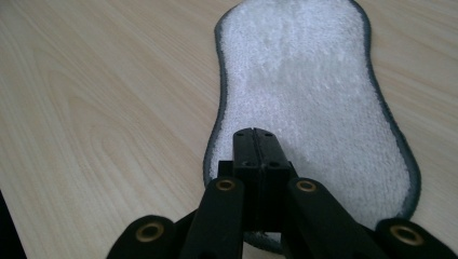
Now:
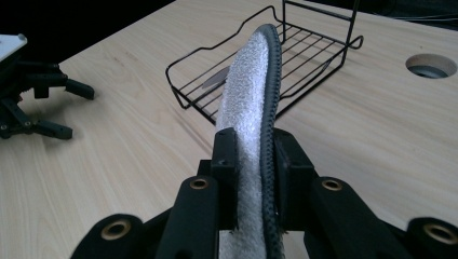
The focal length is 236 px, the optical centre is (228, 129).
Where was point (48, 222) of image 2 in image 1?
[45, 52]
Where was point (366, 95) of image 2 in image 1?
out of view
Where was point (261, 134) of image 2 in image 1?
moved
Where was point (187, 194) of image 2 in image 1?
on the gripper
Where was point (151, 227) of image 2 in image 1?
on the gripper
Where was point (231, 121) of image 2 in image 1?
moved
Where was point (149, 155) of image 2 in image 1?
out of view
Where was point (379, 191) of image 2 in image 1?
out of view
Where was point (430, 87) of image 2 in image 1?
out of view
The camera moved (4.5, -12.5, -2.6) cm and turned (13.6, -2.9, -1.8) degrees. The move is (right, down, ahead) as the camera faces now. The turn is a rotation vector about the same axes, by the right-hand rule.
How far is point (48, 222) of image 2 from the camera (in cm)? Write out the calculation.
Match in image 1: (45, 52)
Lens distortion: small
Corrected for the turn = (45, 52) rotated by (-13.6, 2.9, 1.8) degrees = (73, 107)
Shift in y = 107 - 222 = -115 px
Pixels from centre = 107 - 129 = -22 px
Depth = (focal length * move down - pixels from centre * move ahead) / shift = (236 * (-12.5) - (-22) * (-2.6)) / (-115) = (-2950 - 57.2) / (-115) = -3007.2 / (-115) = 26.1 cm
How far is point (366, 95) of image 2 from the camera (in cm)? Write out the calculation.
Match in image 1: out of view, so can't triangulate
Depth by eye ≈ 27.2 cm
